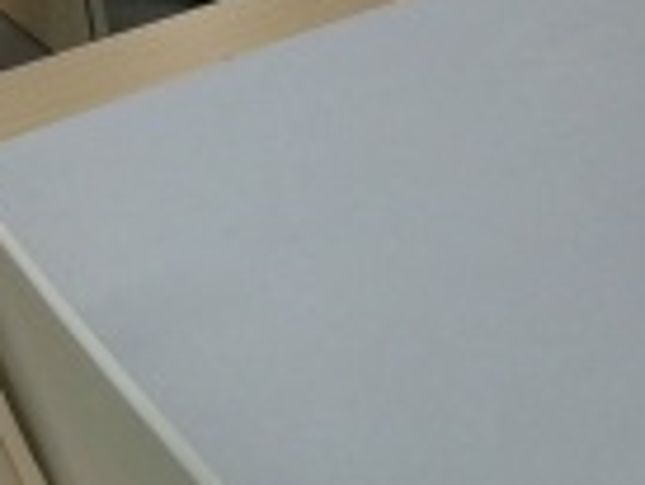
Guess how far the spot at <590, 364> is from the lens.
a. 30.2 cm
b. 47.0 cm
a.
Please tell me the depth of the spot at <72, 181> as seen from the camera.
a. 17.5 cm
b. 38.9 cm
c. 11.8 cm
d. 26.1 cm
b.
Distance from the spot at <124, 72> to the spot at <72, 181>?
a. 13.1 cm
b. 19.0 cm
a.
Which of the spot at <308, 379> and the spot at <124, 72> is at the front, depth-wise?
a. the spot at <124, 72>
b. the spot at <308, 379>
b.
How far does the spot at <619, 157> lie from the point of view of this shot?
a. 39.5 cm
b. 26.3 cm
a.
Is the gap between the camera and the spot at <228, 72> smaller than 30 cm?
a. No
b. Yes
a.
